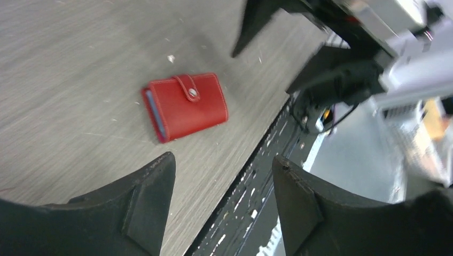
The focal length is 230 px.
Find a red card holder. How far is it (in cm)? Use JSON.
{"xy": [183, 98], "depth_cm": 29.1}
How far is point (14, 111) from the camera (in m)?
0.207
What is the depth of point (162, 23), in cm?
31.8
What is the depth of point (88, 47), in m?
0.255
